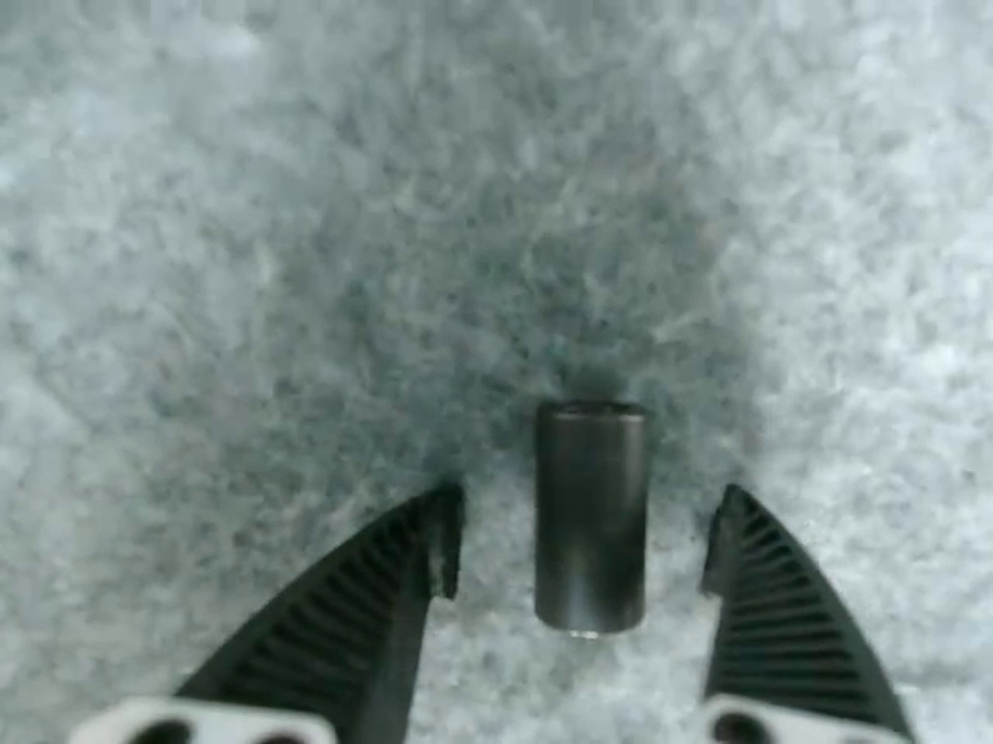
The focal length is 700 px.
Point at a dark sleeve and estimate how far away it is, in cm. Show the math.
Position in the image: (590, 516)
Endpoints: (538, 516), (646, 517)
Span in the image = √((646 - 538)² + (517 - 516)²) = 108 px
Actual span ≈ 1.9 cm
Distance = focal length × actual span / span in the image = 700 × 1.9 / 108 = 12.3 cm
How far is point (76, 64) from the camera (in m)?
0.117
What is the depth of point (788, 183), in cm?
12.7
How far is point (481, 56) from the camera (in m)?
0.120
